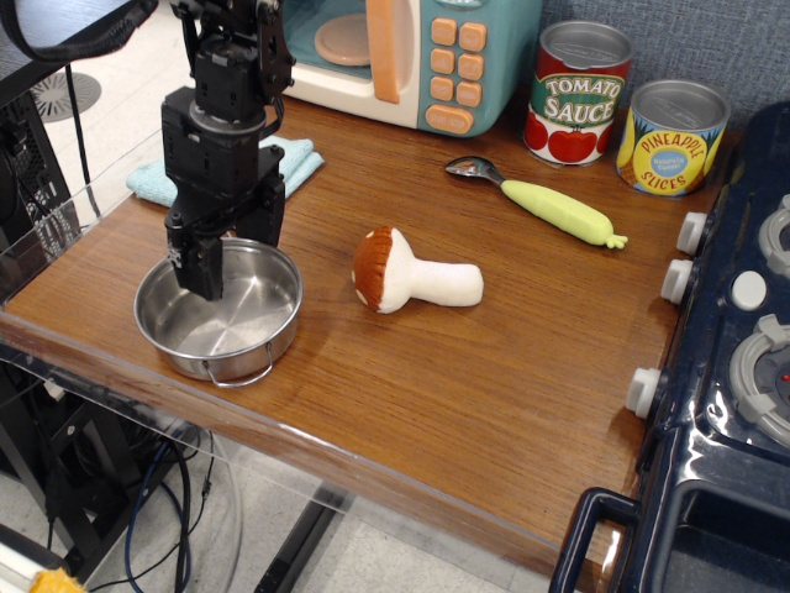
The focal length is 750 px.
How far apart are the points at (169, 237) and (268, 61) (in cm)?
11.4
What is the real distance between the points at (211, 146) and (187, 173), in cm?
3.0
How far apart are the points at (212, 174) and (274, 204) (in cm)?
5.7
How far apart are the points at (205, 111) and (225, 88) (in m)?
0.020
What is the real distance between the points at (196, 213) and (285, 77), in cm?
8.7
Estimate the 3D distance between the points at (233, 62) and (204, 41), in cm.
3.3
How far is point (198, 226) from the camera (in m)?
0.412
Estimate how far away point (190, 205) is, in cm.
40.7
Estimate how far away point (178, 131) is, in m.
0.407
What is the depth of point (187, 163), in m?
0.417
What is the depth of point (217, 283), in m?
0.438
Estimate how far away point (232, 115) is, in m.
0.389
